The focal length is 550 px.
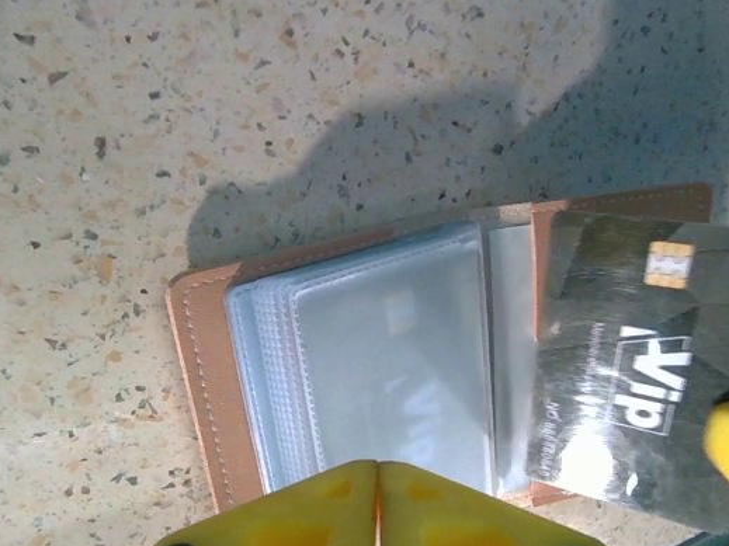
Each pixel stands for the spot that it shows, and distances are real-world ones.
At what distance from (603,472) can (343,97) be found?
4.58 inches

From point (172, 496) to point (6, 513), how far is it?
0.03m

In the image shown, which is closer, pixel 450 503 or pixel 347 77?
pixel 450 503

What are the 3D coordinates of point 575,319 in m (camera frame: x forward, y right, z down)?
(0.132, 0.051, 0.011)

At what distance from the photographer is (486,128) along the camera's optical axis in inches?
6.12

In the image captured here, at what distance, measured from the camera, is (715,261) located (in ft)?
0.39

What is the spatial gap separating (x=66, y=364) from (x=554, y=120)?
147 millimetres

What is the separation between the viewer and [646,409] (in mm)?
133

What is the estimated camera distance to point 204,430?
5.10 inches

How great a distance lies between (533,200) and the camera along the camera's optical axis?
170mm

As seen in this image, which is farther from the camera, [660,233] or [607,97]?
[607,97]

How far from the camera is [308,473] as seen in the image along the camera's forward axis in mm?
135

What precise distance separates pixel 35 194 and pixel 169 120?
0.03 meters

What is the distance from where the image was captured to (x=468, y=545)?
0.07 meters

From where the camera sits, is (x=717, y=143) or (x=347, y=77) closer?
(x=347, y=77)

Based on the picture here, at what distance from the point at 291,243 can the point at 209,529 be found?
79 millimetres

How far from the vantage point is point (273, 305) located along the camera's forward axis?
0.403 ft

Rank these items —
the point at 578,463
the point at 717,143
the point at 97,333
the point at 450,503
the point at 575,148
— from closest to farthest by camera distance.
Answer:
the point at 450,503
the point at 97,333
the point at 578,463
the point at 575,148
the point at 717,143

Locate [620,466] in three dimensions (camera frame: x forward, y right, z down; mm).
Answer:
(138, 66, 50)

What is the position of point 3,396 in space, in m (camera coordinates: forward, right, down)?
(0.111, -0.074, 0.025)

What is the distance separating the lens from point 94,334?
0.12 m

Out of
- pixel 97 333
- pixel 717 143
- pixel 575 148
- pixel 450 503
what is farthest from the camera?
pixel 717 143

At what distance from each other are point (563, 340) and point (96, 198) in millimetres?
111
